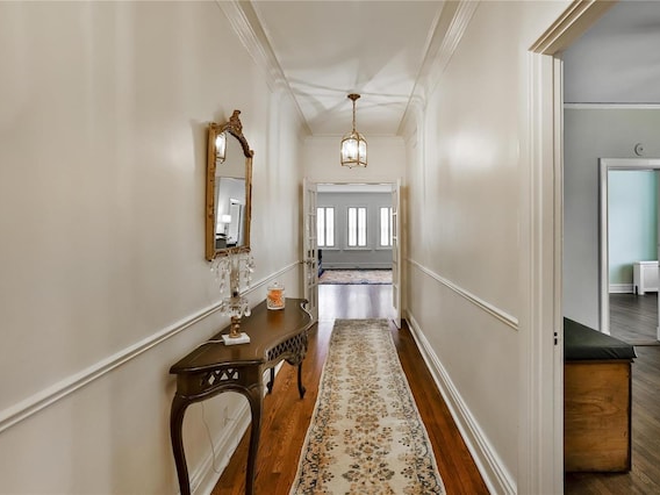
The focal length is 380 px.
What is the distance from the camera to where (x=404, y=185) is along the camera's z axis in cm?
569

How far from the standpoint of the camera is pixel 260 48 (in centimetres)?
292

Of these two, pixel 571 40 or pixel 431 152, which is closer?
pixel 571 40

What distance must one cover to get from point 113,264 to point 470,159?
2085 mm

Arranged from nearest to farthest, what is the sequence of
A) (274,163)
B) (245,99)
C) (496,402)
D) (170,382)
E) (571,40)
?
(571,40) < (170,382) < (496,402) < (245,99) < (274,163)

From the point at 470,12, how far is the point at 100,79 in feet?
7.08

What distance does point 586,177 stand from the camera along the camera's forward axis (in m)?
4.19

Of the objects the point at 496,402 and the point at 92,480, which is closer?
the point at 92,480

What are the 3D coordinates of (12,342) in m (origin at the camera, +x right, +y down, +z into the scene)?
(-0.74, 0.22, 0.88)

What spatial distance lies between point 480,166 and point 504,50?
613mm

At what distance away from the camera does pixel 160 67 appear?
156 cm

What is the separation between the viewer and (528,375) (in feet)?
5.20

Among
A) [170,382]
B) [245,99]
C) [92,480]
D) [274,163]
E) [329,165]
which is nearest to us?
[92,480]

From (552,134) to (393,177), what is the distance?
14.1ft

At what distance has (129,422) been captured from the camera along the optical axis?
1.34 meters

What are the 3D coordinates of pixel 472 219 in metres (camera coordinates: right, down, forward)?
(0.90, -0.18, 2.38)

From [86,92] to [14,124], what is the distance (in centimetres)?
29

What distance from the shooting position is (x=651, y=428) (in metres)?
2.49

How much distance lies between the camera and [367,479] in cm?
204

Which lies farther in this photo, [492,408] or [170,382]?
[492,408]

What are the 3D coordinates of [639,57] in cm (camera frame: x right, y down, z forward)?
(252, -155, 306)

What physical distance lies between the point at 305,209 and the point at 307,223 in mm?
193

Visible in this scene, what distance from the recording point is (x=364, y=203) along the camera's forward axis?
12707 millimetres
